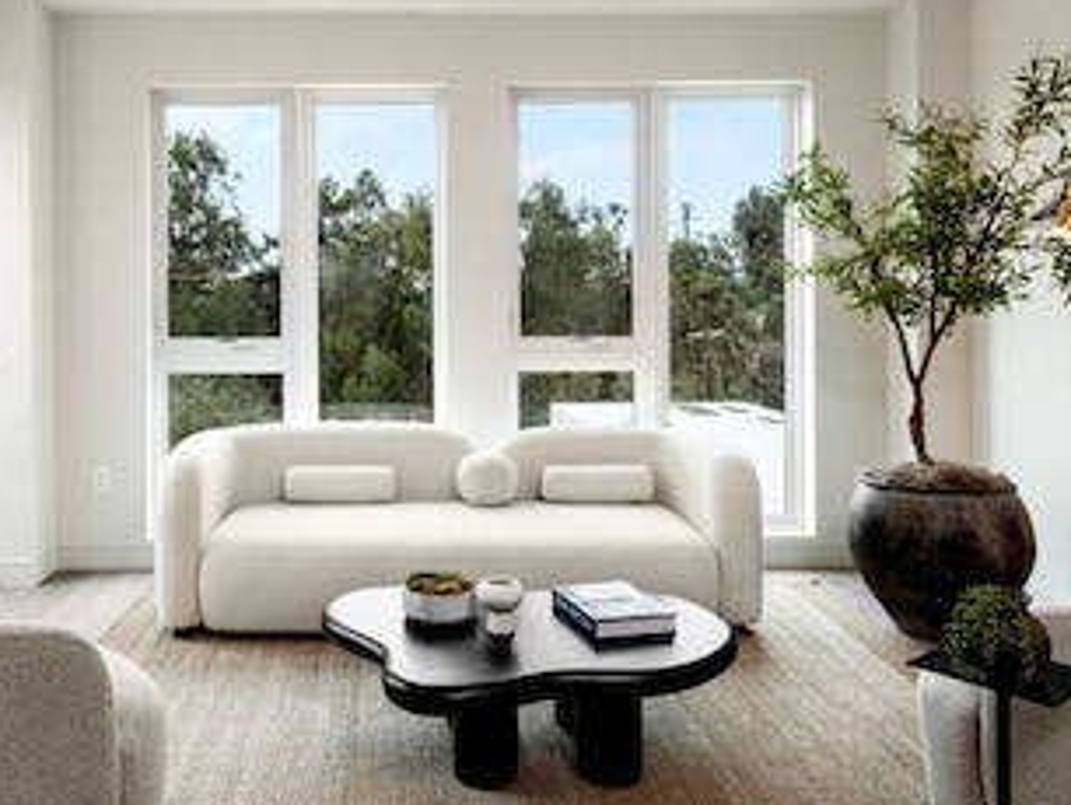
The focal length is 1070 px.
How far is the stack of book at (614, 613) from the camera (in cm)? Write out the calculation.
Endpoints: (557, 616), (675, 608)
Actual size ~ 31.2 cm
Size in pixels = sqrt((675 - 557)**2 + (616 - 608)**2) = 118 px
Distance = focal length * actual size / size in pixels = 1070 * 31.2 / 118 = 282.9 cm
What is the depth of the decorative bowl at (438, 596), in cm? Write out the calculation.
Endpoints: (402, 599), (474, 599)
Actual size ~ 19.5 cm
Size in pixels = 474 - 402 = 72 px
Distance = focal length * actual size / size in pixels = 1070 * 19.5 / 72 = 289.8 cm
